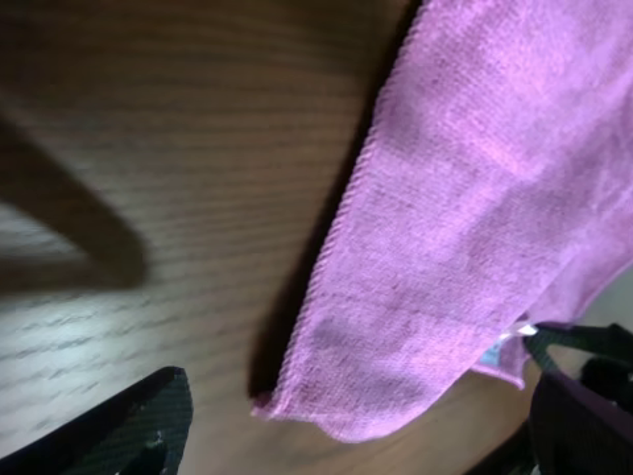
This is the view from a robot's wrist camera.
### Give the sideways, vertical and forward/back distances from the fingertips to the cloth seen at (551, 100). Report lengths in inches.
right: 3.2 / up: 1.8 / forward: 4.4

